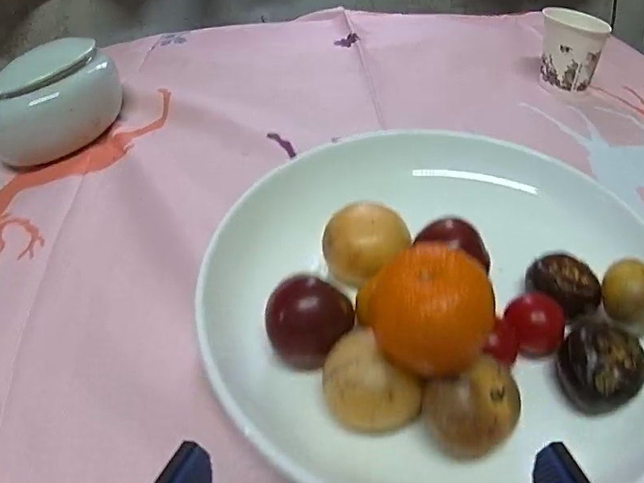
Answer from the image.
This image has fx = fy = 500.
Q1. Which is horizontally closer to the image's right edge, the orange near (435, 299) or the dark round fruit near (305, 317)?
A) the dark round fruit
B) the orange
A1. B)

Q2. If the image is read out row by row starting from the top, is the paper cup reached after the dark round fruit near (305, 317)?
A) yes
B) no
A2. B)

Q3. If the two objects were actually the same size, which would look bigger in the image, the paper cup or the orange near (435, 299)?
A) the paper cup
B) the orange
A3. B)

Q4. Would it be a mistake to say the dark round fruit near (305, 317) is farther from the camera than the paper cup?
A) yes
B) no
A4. A)

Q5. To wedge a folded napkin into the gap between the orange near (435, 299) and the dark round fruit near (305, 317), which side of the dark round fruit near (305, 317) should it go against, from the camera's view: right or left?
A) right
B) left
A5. A)

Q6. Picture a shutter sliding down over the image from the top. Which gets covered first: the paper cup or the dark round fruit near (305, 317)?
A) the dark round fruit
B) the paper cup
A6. B)

